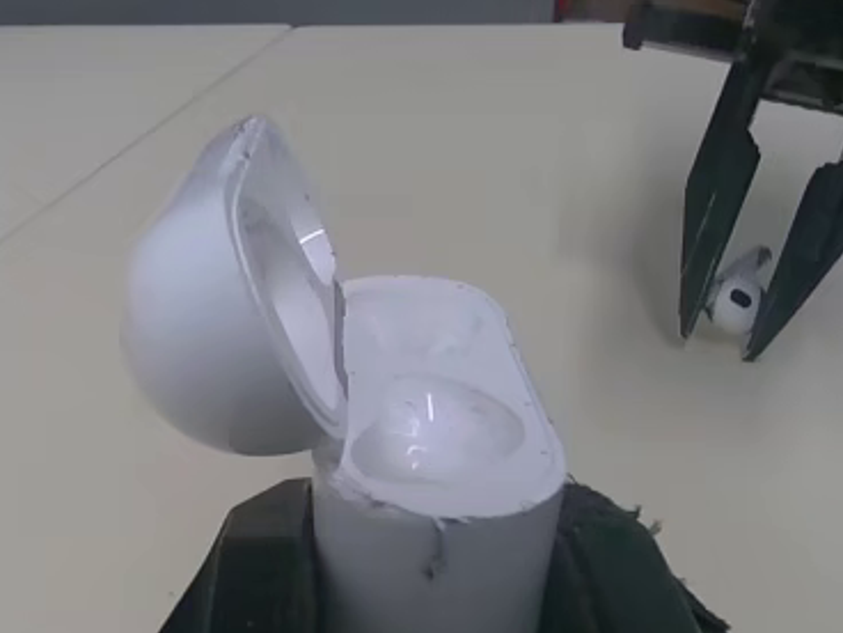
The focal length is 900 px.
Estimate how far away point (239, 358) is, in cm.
7.1
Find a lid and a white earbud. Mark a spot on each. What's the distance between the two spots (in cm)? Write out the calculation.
Lid: pixel (234, 301), depth ≈ 7.0 cm
White earbud: pixel (734, 306), depth ≈ 24.4 cm
Offset across the image ≈ 11.8 cm
Depth offset = 24.4 − 7.0 = 17.4 cm
Straight-line distance = √(offset across the image² + depth offset²) = √(11.8² + 17.4²) = 21.0 cm
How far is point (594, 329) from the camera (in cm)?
25.9
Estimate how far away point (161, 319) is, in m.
0.072
